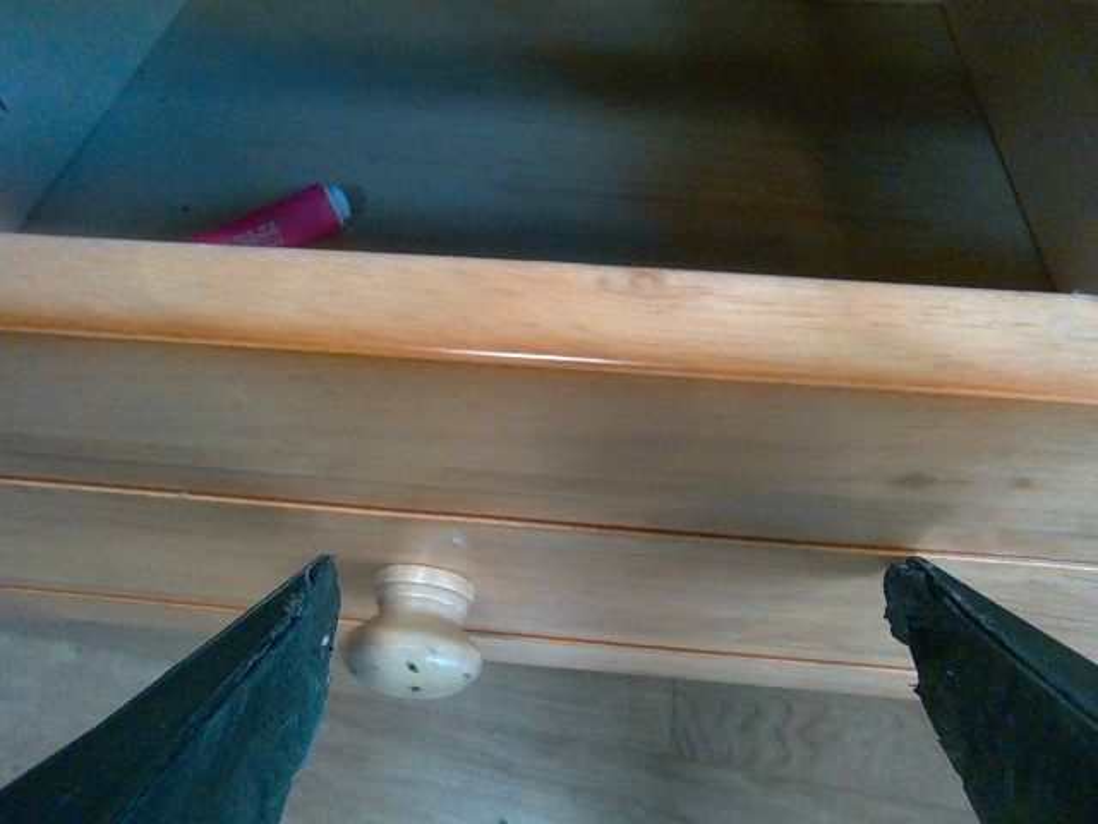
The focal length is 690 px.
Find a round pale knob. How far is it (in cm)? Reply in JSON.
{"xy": [414, 630], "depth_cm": 10.3}
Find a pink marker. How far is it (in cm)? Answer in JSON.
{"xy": [271, 217], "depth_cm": 22.4}
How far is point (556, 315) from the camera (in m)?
0.065
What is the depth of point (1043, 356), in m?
0.064
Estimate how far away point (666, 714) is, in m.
0.414
